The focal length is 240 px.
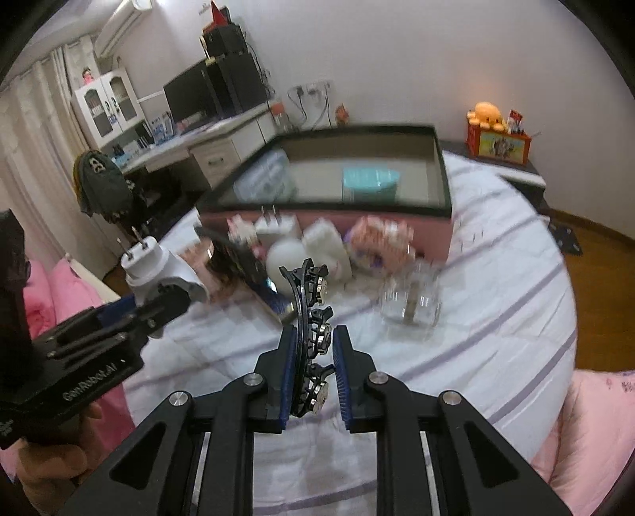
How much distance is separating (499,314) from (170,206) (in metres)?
2.162

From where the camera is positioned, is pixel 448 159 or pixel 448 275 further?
pixel 448 159

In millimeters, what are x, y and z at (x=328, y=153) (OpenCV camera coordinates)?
(26, -207, 392)

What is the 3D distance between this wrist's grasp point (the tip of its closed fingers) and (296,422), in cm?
6.5

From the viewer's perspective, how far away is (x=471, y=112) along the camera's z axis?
811 mm

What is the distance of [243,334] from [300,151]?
0.345 metres

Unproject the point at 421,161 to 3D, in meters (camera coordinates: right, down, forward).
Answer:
(0.166, -0.170, 0.322)

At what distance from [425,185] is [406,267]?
15.8cm

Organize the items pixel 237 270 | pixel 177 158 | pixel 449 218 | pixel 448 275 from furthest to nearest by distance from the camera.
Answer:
pixel 177 158, pixel 237 270, pixel 448 275, pixel 449 218

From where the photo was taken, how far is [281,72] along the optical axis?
108.4 centimetres

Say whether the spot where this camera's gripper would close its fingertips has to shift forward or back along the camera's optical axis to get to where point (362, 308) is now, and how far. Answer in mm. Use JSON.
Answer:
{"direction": "forward", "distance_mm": 61}

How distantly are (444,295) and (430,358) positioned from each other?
0.056m

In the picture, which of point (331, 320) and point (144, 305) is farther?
point (331, 320)

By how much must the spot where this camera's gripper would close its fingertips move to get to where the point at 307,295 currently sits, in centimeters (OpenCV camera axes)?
(-0.4, -2.4, 0.3)

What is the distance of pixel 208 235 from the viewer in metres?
0.232

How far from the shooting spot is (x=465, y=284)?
0.177 metres

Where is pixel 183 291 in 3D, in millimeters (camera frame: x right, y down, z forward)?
(-86, 13, 147)

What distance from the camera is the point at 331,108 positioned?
3.916ft

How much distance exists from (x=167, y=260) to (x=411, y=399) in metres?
0.148

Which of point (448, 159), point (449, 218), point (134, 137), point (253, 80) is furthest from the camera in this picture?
point (134, 137)

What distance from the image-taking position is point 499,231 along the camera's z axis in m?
0.202

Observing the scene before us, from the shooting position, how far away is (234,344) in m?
0.194

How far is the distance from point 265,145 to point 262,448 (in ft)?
1.356

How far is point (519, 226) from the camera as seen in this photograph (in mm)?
197

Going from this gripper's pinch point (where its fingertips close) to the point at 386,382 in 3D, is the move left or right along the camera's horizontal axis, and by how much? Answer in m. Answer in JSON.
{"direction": "right", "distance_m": 0.024}

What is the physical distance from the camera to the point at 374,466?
0.355 feet

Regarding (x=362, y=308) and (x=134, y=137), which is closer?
(x=362, y=308)
